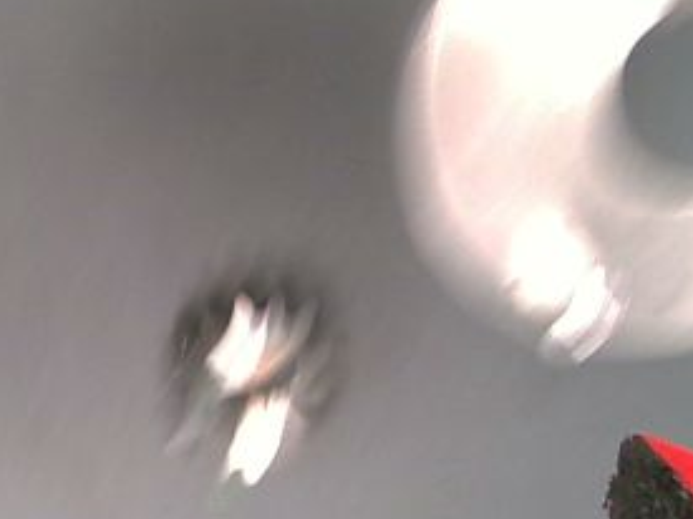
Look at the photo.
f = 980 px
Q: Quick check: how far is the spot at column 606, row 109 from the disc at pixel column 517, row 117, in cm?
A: 2.0
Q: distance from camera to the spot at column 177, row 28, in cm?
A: 20.4
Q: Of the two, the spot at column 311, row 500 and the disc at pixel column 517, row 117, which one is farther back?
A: spot at column 311, row 500
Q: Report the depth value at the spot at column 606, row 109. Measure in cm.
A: 22.6
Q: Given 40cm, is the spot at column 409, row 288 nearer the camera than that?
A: yes
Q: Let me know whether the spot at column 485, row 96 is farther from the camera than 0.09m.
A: yes
